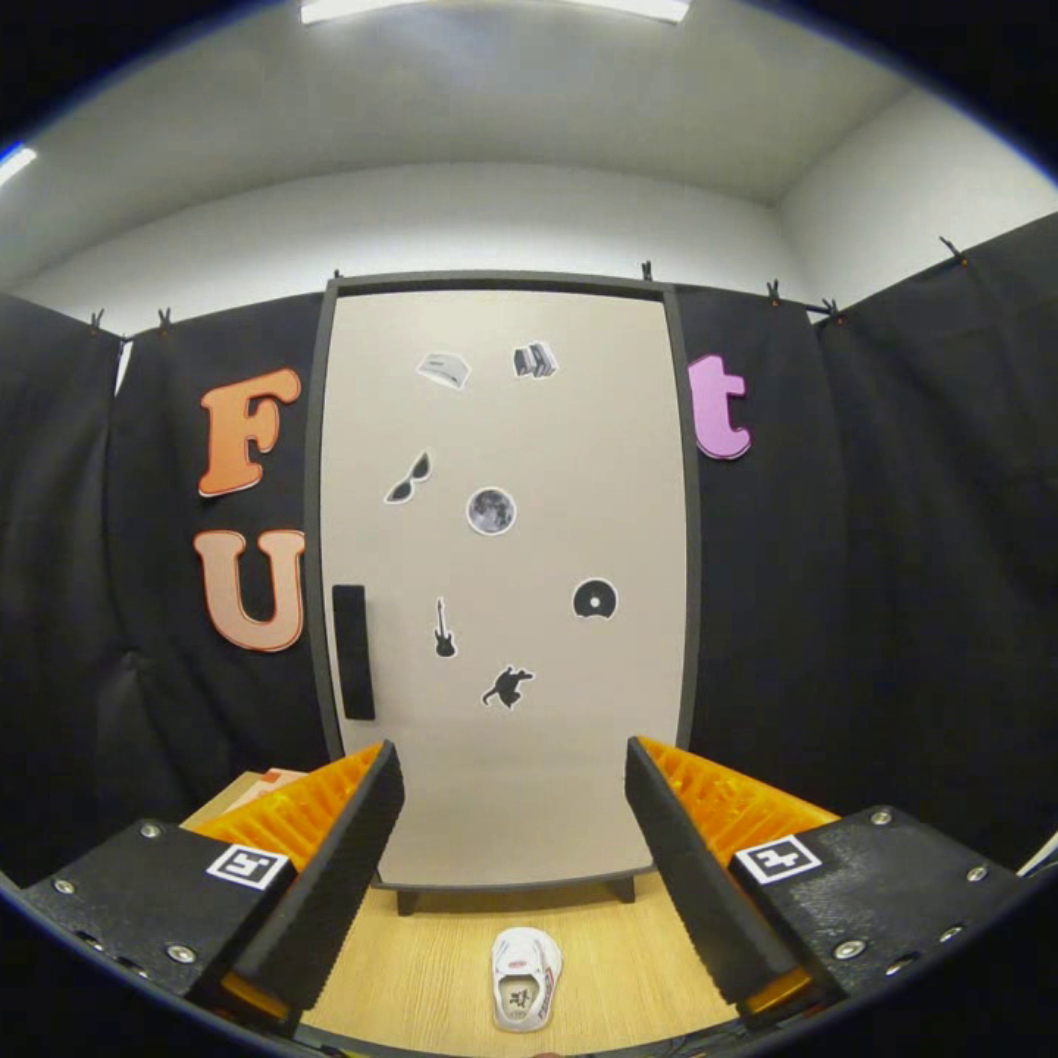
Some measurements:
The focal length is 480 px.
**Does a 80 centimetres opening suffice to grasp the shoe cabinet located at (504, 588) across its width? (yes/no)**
Yes

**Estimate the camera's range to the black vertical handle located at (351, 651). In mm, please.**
Roughly 393 millimetres

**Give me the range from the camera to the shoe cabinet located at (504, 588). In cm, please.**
Roughly 41.7 centimetres

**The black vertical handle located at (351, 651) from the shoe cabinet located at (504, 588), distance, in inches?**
Roughly 5.8 inches

